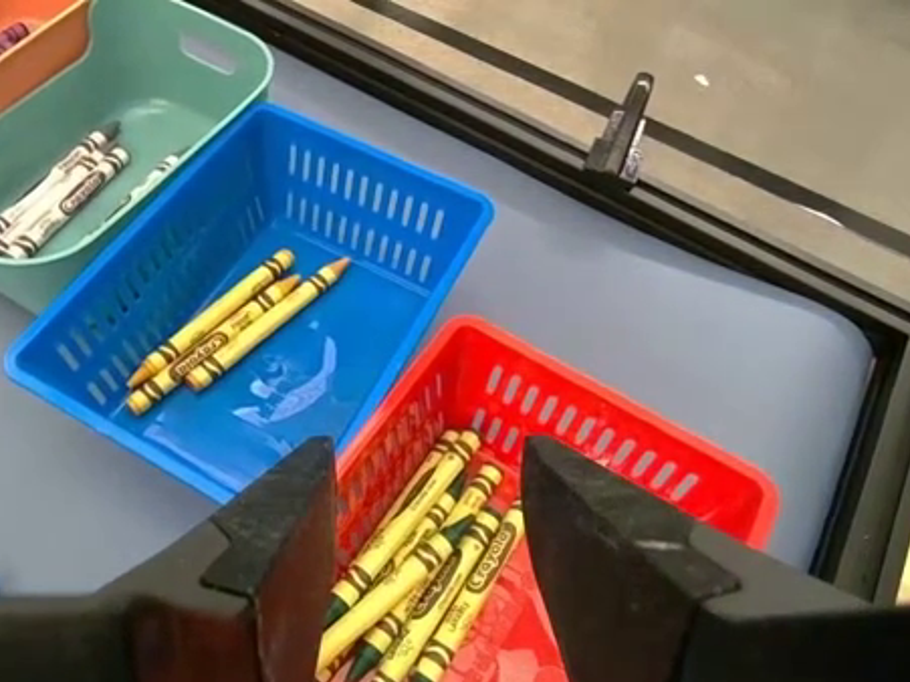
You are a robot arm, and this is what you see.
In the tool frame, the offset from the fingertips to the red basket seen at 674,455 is 8.6cm to the right, 4.4cm down and 8.6cm forward.
